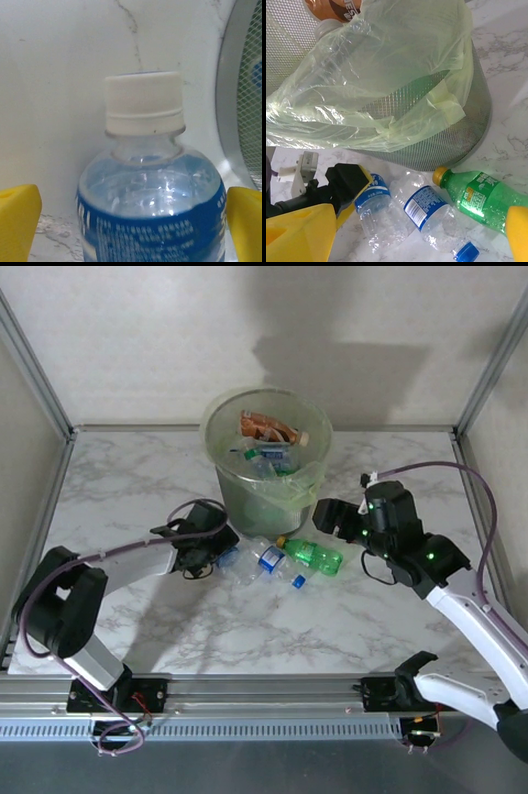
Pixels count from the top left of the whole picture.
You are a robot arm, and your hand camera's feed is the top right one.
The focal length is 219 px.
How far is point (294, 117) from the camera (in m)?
0.132
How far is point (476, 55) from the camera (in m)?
0.262
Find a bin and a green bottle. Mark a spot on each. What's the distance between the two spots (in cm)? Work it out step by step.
Bin: at (458, 136), depth ~ 28.8 cm
Green bottle: at (492, 200), depth ~ 26.2 cm
Difference across the image ~ 8.4 cm
Depth difference = 28.8 - 26.2 = 2.6 cm
Distance = sqrt(difference across the image**2 + depth difference**2) = sqrt(8.4**2 + 2.6**2) = 8.8 cm
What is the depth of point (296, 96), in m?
0.120
